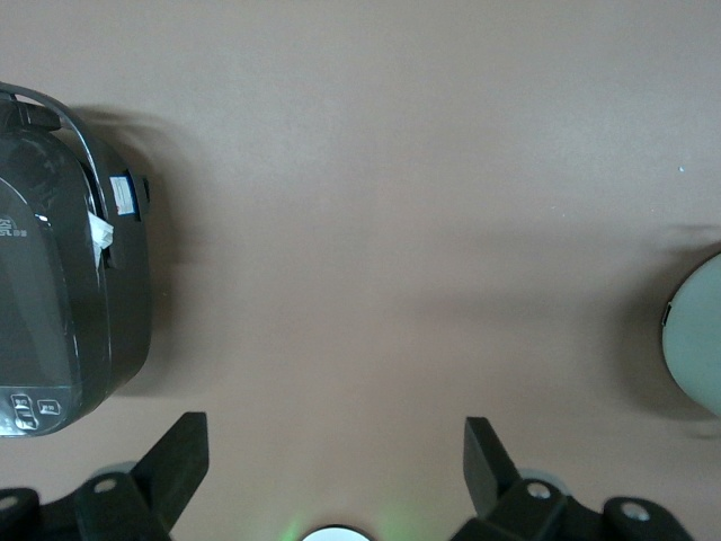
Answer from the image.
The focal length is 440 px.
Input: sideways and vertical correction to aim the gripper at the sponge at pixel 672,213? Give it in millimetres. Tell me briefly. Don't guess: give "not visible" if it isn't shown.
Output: not visible
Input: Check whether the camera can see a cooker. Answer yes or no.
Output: Yes
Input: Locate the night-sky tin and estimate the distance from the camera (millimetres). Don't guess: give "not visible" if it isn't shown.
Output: not visible
